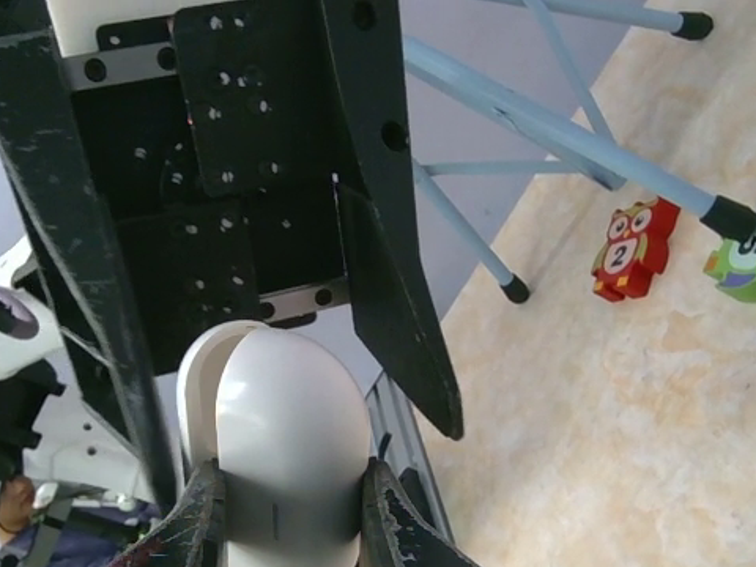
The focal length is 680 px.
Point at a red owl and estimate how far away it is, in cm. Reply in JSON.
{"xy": [635, 251], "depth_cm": 46.7}
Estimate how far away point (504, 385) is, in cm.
59.4
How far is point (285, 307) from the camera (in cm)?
22.3
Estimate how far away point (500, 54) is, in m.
0.676
